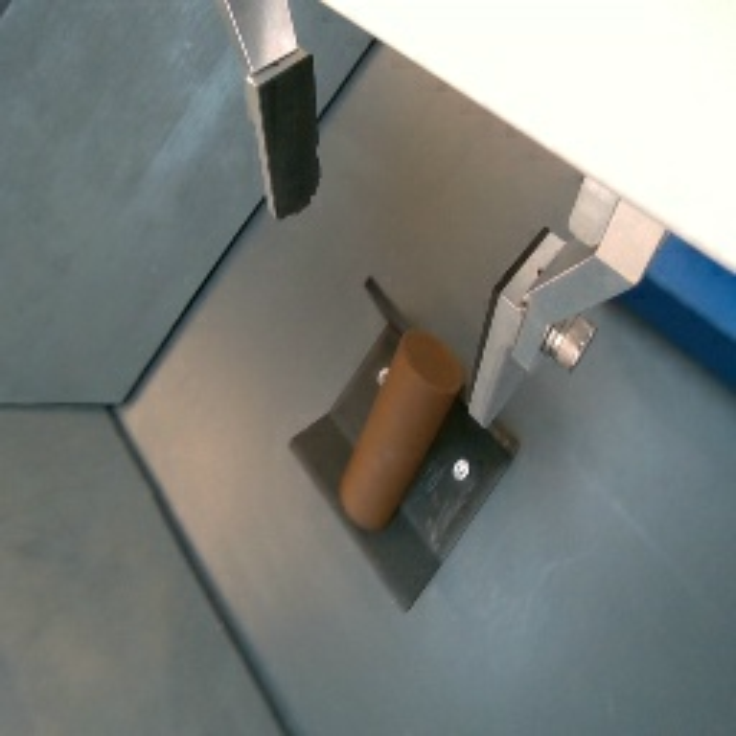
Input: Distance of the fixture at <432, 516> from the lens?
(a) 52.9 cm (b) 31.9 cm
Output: b
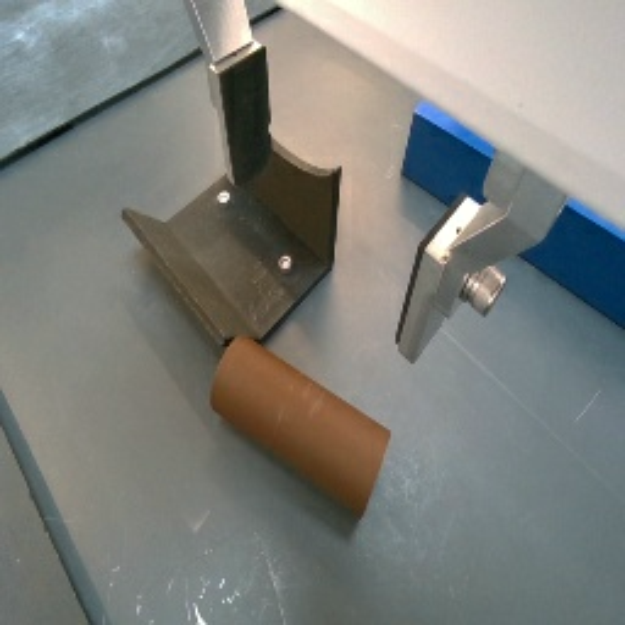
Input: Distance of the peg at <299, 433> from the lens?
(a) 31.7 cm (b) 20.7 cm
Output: b
